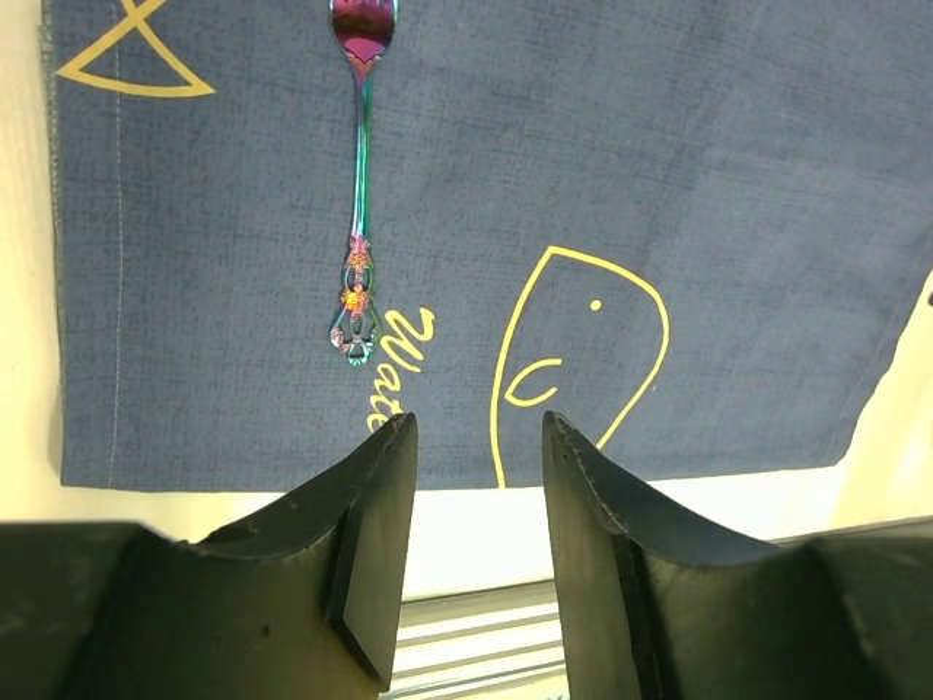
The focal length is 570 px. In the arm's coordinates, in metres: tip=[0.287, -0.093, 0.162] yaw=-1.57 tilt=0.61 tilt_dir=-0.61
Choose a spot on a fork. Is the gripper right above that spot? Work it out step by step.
Fork: at (365, 22)
Spot straight below the gripper: (369, 287)
Gap right in the picture ≈ 0.005 m
Gap up in the picture ≈ 0.112 m
Picture right, in the arm's axes = (cos(yaw), sin(yaw)) = (cos(-1.57), sin(-1.57)) = (0.001, -1.000)
Picture up, in the arm's axes = (-sin(yaw), cos(yaw)) = (1.000, 0.001)
Move = gap right * picture right + gap up * picture up = 0.005 * (0.001, -1.000) + 0.112 * (1.000, 0.001) = (0.112, -0.005) m
Target = tip + move = (0.287, -0.093) + (0.112, -0.005) = (0.399, -0.098) m
Distance to move = sqrt(0.112^2 + (-0.005)^2) = 0.112 m
Lined up (within 0.02 m)? 0.112 >= 0.02, so no
